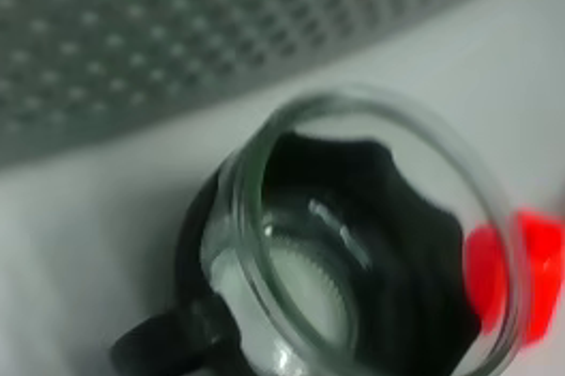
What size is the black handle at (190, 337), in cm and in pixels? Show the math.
Real size ≈ 2.7 cm
Edge pixels: (116, 367), (231, 321)
Apparent size = √((231 - 116)² + (367 - 321)²) = 124 px
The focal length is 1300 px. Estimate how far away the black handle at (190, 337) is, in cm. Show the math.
Depth = focal length · real size / apparent size = 1300 · 2.7 / 124 = 28.3 cm
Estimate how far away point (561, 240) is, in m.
0.35
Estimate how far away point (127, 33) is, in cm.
24.8
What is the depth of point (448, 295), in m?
0.32
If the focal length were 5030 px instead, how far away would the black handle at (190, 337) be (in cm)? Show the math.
Depth = focal length · real size / apparent size = 5030 · 2.7 / 124 = 109.5 cm
